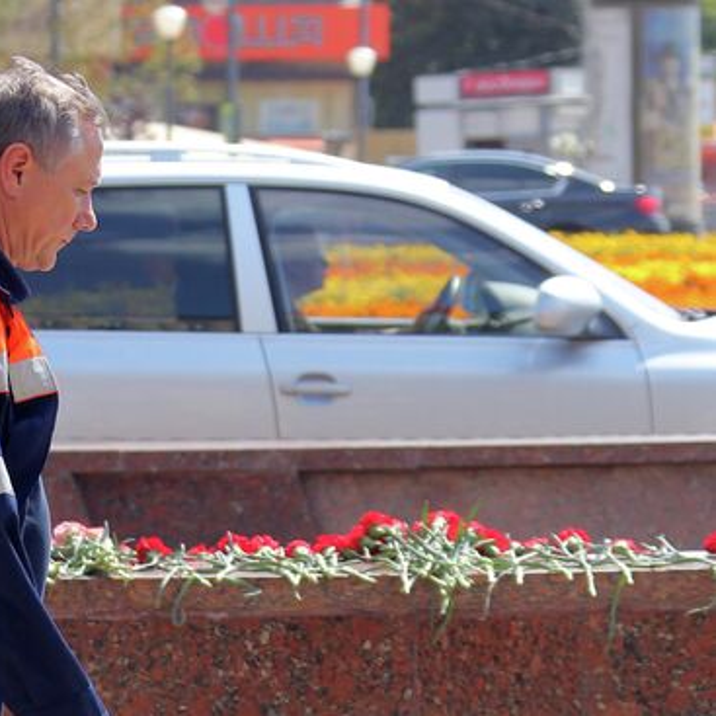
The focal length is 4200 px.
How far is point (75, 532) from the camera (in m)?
9.299
